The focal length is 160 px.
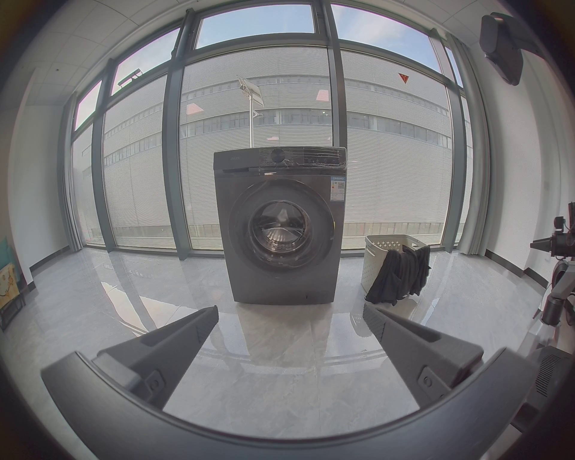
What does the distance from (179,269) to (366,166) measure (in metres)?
1.78

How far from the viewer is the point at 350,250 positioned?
1.35m

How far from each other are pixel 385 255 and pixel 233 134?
135.2cm

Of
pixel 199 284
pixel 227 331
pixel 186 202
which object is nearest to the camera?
pixel 227 331

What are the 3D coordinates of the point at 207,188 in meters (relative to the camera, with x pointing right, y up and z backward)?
(-0.687, 0.360, -1.244)

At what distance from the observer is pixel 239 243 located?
0.67 m

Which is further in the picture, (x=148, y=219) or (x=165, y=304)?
(x=148, y=219)

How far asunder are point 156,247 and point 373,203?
88.21 inches

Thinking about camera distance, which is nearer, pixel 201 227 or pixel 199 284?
pixel 199 284

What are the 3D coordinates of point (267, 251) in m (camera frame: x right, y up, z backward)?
(-0.084, -0.097, -0.703)

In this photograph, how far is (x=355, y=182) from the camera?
1.17m

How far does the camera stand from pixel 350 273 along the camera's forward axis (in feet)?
3.58

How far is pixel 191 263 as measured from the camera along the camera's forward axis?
4.112 ft

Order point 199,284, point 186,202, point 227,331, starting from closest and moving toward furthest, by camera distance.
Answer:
point 227,331, point 199,284, point 186,202

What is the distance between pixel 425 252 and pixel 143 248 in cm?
254.5

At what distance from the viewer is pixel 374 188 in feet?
3.87

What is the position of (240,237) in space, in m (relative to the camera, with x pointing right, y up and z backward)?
(-0.198, -0.034, -0.665)

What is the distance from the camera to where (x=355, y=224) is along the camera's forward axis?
1276 millimetres

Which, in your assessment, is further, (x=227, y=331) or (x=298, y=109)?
(x=298, y=109)

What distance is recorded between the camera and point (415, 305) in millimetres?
706

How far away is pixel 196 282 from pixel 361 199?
1438 mm

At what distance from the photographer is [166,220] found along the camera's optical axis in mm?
1328

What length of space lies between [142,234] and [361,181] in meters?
2.30
